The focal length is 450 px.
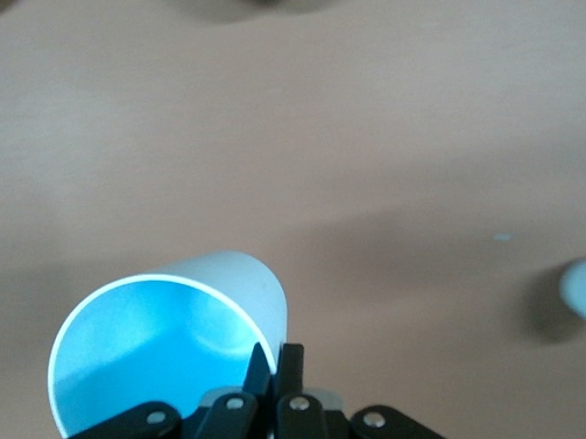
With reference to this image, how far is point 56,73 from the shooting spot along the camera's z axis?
35.8 cm

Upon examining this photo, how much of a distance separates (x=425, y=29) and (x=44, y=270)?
37.8 centimetres

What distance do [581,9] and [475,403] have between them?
37.5 cm

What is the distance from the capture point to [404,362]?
0.423 metres

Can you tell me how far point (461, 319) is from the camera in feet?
1.378

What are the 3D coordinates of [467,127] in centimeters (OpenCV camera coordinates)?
(15.4, -8.1, 39.0)

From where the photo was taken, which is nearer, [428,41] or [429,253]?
[428,41]

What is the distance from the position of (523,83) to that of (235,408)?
38.6 cm

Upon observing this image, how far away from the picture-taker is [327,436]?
10.3 cm

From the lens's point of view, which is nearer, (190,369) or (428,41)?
(190,369)

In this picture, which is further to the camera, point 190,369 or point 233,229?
point 233,229

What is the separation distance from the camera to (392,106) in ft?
1.254

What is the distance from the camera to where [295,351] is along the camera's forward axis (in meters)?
0.154

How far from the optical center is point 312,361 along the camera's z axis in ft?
1.362

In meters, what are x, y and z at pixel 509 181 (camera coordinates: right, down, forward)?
(0.196, -0.035, 0.401)

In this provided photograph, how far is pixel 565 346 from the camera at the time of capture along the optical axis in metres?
0.434

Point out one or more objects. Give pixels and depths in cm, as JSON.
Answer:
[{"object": "cup", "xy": [153, 338], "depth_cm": 19.1}]

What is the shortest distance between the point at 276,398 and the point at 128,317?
7.8 cm
